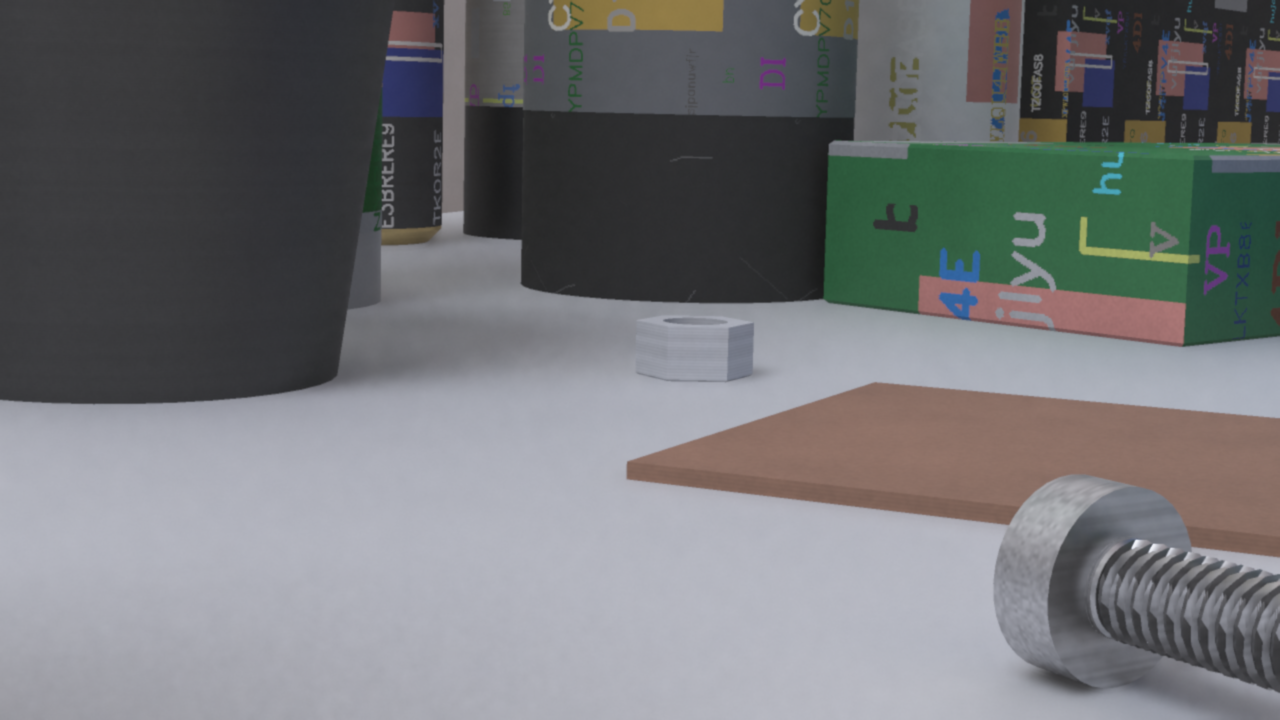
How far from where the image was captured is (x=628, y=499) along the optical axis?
0.707 feet

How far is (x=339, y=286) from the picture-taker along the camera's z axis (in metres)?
0.295

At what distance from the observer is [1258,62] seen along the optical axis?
0.667 m

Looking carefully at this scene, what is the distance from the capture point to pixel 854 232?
0.426 metres

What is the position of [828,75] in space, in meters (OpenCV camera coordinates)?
(0.041, -0.062, 0.435)

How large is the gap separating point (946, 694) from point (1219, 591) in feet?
0.070

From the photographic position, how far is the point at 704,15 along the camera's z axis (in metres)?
0.420

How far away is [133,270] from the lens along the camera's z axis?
0.268 meters

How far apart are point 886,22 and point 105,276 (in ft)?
0.941

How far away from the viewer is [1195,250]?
1.200ft

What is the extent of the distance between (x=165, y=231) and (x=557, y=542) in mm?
99

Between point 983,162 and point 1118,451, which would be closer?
point 1118,451

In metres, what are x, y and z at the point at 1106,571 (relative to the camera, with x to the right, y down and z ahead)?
(0.034, 0.015, 0.145)

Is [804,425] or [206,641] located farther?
[804,425]

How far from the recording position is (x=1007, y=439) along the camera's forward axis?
0.813 feet

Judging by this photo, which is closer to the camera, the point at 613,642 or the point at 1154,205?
the point at 613,642

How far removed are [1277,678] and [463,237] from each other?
49.3cm
